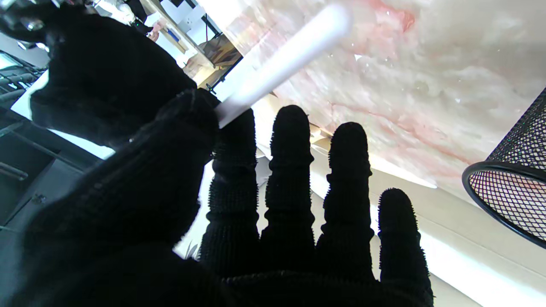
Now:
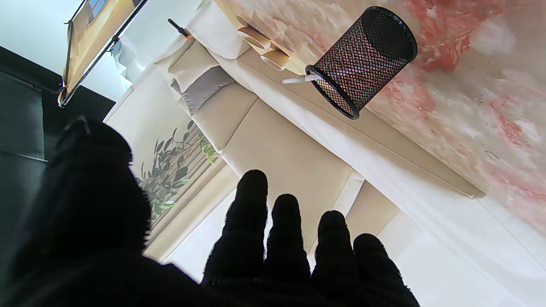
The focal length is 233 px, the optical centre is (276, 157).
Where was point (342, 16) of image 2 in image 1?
[483, 83]
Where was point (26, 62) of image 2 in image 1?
[87, 159]
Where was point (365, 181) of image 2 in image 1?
out of view
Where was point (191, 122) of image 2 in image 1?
hidden
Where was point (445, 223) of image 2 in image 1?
out of view
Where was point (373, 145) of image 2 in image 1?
[512, 265]
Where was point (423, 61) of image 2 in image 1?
out of view
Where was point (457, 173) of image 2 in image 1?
out of view
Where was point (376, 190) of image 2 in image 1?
out of view
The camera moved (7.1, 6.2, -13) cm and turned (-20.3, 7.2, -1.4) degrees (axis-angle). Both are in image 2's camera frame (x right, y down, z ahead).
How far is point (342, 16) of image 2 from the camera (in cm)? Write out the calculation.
Match in image 1: (483, 83)
Lens distortion: small
Corrected for the turn = (483, 83) rotated by (20.3, -7.2, 1.4) degrees = (470, -4)
Disparity in x = 470 − 342 = 128 px
Pixels from centre = 470 − 276 = 194 px
Depth = (focal length × move right − pixels from centre × move ahead) ÷ disparity = (233 × 7.1 − 194 × (-13)) ÷ 128 = (1654.3 − (-2522)) ÷ 128 = 4176.3 ÷ 128 = 32.6 cm
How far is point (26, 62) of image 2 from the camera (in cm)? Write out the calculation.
Match in image 1: (87, 159)
Lens distortion: too large to triangulate
Estimated depth ≈ 322.0 cm
